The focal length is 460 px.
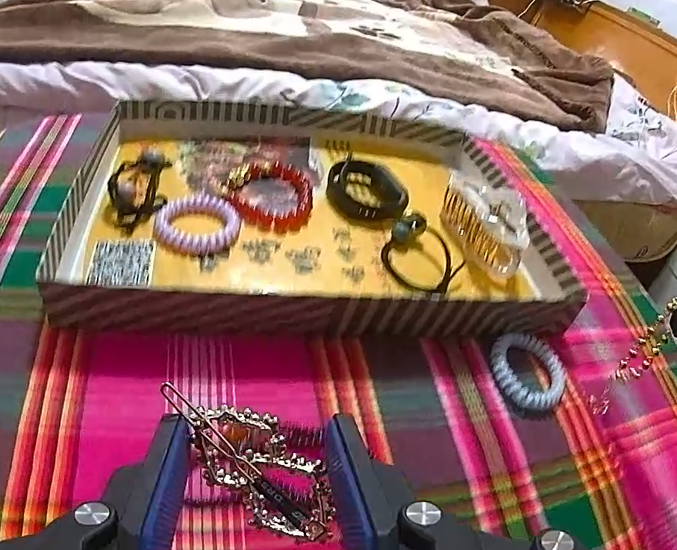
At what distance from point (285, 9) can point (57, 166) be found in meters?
1.02

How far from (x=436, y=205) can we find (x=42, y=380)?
0.31m

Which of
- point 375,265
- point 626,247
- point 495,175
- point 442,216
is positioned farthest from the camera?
point 626,247

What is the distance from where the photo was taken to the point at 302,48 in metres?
0.82

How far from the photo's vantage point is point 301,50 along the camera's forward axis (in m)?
0.82

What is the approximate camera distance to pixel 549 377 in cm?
26.4

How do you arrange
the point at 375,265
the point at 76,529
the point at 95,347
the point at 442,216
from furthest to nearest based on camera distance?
the point at 442,216, the point at 375,265, the point at 95,347, the point at 76,529

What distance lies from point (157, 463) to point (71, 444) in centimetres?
11.6

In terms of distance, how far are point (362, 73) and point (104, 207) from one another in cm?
61.0

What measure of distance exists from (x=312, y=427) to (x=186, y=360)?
70 millimetres

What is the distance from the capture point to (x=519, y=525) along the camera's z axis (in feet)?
0.61

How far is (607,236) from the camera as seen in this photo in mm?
935

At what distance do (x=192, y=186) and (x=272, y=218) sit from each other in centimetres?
7.0

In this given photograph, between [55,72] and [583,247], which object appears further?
[55,72]

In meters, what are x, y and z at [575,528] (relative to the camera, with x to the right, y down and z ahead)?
(0.129, 0.126, 0.189)

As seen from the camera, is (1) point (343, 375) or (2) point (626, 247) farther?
(2) point (626, 247)

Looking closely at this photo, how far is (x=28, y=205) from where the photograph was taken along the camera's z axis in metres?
0.27

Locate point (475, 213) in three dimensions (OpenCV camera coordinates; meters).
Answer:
(0.097, -0.044, 0.312)

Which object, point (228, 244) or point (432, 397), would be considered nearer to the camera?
point (432, 397)

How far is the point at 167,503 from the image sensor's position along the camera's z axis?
0.257 ft

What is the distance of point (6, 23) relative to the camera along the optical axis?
0.59 metres

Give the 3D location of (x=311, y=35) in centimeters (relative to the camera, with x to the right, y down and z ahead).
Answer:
(-3.9, -51.5, 89.2)

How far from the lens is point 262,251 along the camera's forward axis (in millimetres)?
279
